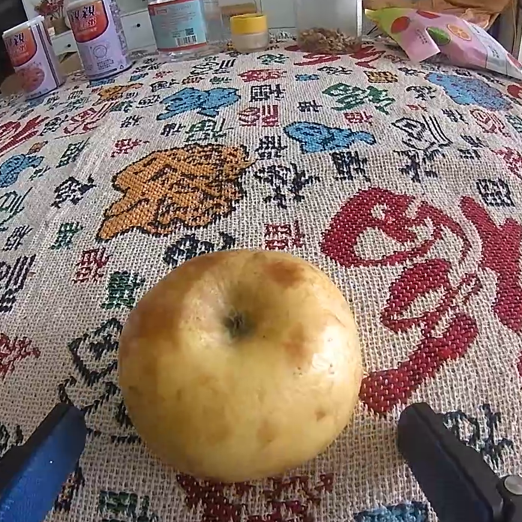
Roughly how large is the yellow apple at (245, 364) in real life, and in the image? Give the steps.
Actual size ≈ 6.2 cm
Opposite edges: (118, 383), (360, 348)
Size in pixels = √((360 − 118)² + (383 − 348)²) = 245 px
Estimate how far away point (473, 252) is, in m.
0.149
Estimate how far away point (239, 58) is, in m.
0.363
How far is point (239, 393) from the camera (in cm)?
7.9
